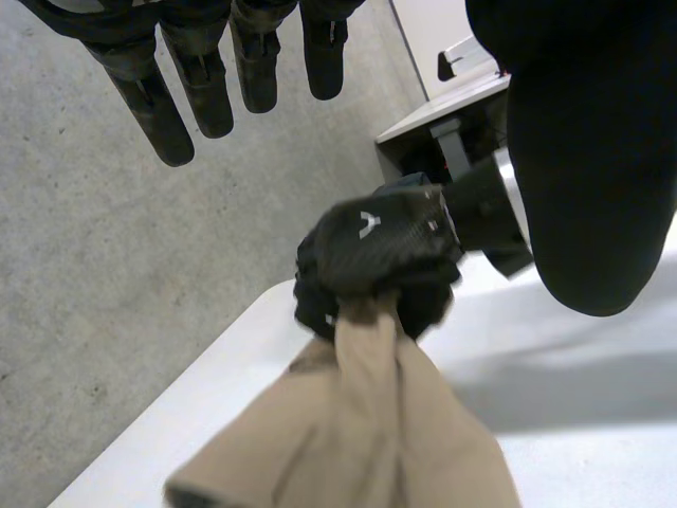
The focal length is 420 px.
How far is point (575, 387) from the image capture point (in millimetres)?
326

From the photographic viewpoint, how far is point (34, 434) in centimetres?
53.7

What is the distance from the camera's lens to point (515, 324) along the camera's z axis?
43.3 centimetres

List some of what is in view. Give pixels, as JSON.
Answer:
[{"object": "cloth", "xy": [360, 422]}]

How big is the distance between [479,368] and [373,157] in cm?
141.2

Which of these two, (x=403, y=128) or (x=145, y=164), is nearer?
(x=145, y=164)

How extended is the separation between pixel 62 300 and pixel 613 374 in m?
0.680

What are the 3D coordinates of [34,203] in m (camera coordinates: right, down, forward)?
(-0.445, -0.079, 0.600)

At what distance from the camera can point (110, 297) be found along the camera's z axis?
663 mm

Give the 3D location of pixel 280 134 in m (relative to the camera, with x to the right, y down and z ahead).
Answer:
(-0.166, -0.347, 1.174)

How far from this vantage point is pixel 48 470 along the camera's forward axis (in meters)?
0.541

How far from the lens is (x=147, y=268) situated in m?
0.731

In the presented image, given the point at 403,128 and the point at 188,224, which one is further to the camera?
the point at 403,128

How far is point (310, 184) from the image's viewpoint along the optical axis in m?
1.247

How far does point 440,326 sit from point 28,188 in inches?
24.02

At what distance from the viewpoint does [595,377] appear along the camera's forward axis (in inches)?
12.90

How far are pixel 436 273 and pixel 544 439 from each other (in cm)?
16.1

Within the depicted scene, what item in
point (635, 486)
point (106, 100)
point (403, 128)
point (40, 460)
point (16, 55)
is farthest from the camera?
point (403, 128)
